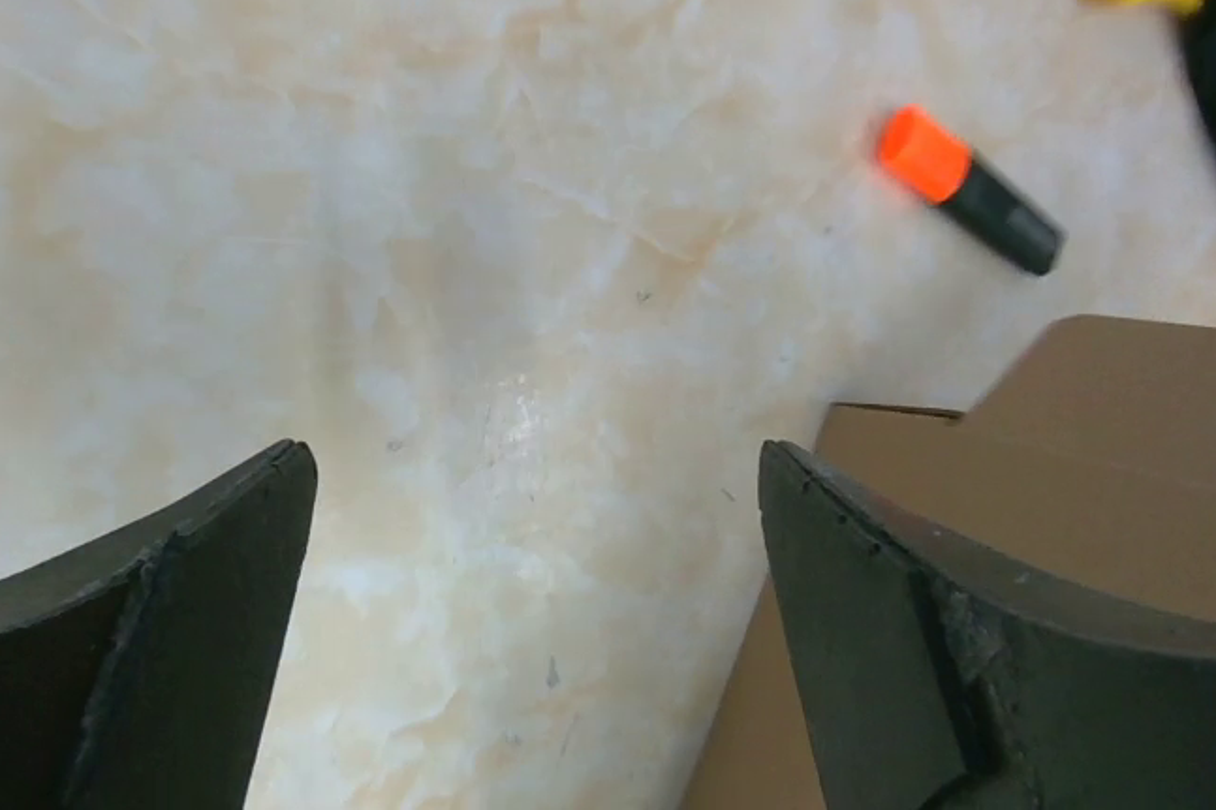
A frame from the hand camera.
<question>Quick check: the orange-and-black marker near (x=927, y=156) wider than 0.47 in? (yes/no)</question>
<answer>yes</answer>
